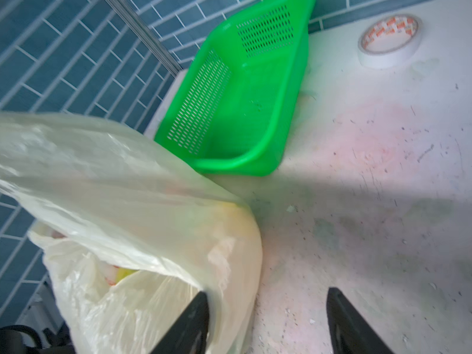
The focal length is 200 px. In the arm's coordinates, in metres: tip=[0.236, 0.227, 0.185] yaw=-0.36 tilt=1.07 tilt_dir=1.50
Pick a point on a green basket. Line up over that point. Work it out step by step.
Green basket: pixel (224, 128)
Spot straight below the gripper: (333, 305)
Error right in the picture ≈ -0.184 m
Error up in the picture ≈ 0.333 m
Picture right, in the arm's axes = (cos(yaw), sin(yaw)) = (cos(-0.36), sin(-0.36)) = (0.936, -0.352)
Picture up, in the arm's axes = (-sin(yaw), cos(yaw)) = (0.352, 0.936)
Move = error right · picture right + error up · picture up = -0.184 · (0.936, -0.352) + 0.333 · (0.352, 0.936) = (-0.055, 0.376) m
Target = tip + move = (0.236, 0.227) + (-0.055, 0.376) = (0.181, 0.603) m
Distance to move = √((-0.055)² + 0.376²) = 0.380 m
Lined up to begin with (within 0.02 m)? 0.380 ≥ 0.02, so no
